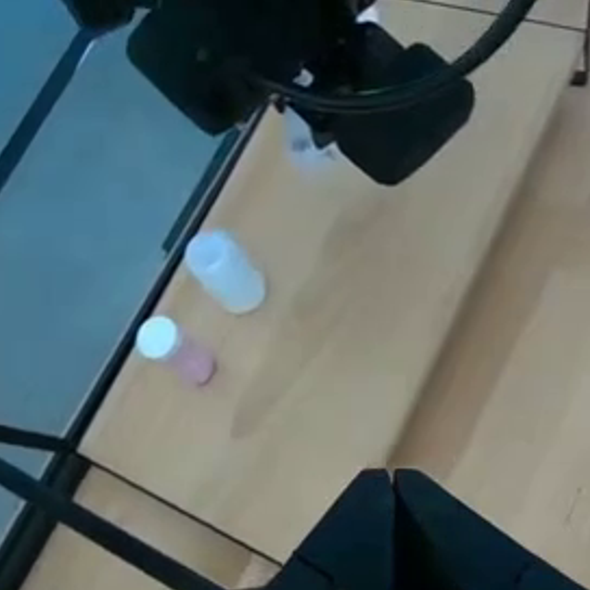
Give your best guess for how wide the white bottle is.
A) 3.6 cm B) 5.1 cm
A

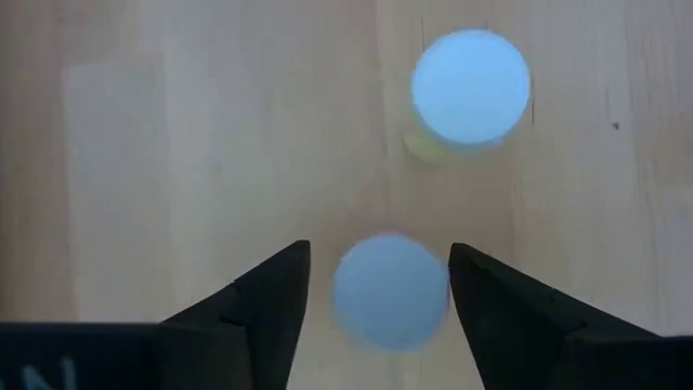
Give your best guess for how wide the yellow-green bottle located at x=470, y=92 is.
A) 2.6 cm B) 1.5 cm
A

